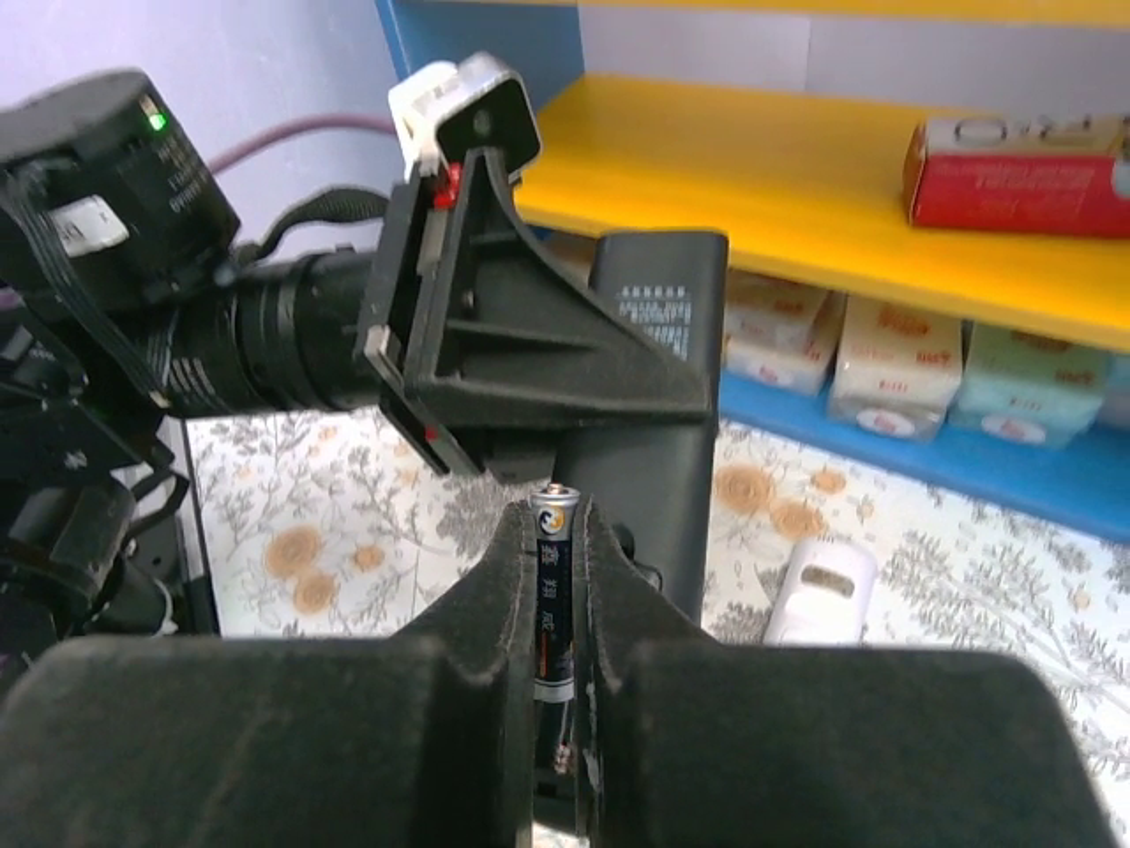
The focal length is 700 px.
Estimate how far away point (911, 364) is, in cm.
41.3
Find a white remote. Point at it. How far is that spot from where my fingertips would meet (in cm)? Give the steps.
Where the fingertips would meet: at (559, 521), depth ≈ 14.9 cm
White remote: at (830, 578), depth ≈ 37.8 cm
Forward = object depth − fingertip depth = 37.8 − 14.9 = 22.9 cm
Right of the fingertips ≈ 14.6 cm
Down from the fingertips ≈ 6.1 cm
Distance = √(forward² + right² + down²) = √(22.9² + 14.6² + 6.1²) = 27.8 cm
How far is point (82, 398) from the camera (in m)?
0.236
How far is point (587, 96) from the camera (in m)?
0.548
